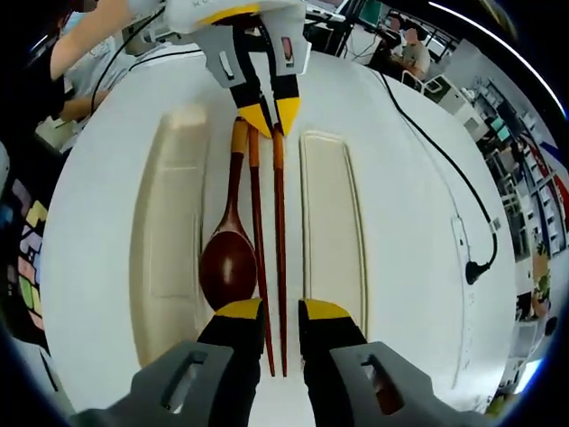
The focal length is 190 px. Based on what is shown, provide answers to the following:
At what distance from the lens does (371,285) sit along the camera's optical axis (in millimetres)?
144

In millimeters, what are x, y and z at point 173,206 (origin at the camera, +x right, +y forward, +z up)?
(-91, 138, 6)

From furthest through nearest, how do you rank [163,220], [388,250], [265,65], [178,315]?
1. [265,65]
2. [388,250]
3. [163,220]
4. [178,315]

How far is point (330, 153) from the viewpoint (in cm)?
19.3

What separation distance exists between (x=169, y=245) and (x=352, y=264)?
0.487 ft

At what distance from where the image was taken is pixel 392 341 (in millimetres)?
127

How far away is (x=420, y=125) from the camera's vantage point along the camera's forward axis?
29.4cm

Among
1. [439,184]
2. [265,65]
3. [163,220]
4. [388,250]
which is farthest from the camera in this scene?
[265,65]

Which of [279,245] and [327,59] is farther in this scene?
[327,59]

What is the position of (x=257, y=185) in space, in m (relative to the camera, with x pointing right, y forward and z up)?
(-0.023, 0.158, 0.024)

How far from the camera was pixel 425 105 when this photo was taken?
0.376 metres

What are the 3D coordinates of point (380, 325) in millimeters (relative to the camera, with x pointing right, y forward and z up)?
(86, 133, -100)

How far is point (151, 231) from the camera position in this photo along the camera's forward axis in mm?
126

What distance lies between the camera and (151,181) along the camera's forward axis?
0.142 m

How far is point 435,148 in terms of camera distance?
27.3 cm

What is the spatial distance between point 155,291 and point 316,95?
0.301 m

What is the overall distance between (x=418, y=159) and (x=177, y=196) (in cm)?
32.4

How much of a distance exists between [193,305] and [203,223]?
63mm

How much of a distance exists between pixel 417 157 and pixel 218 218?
0.293m

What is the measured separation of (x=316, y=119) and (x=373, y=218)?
13.7 centimetres

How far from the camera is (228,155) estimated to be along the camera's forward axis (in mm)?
167

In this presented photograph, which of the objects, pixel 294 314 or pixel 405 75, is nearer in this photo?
pixel 294 314
